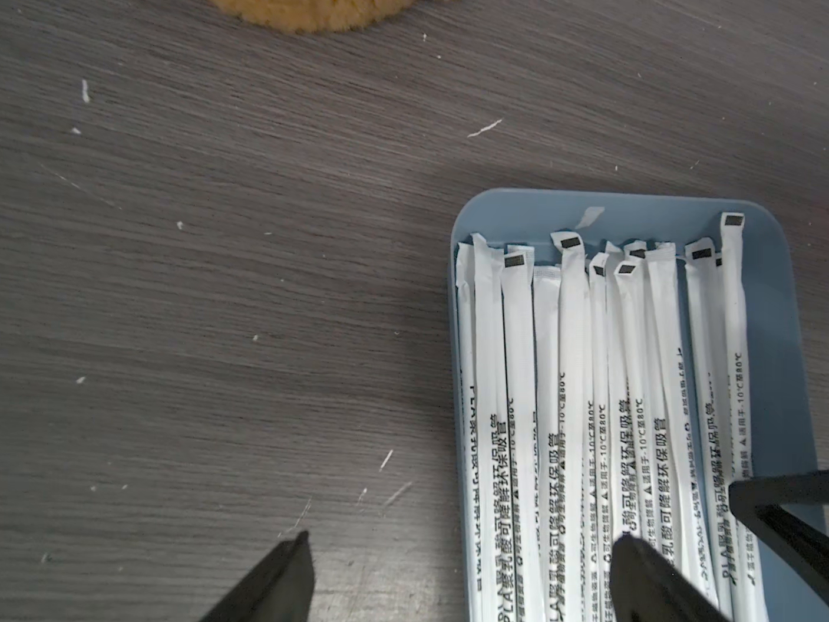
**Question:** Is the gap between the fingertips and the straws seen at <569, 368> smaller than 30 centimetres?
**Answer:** Yes

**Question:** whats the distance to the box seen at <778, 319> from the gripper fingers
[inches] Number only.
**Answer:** 8.9

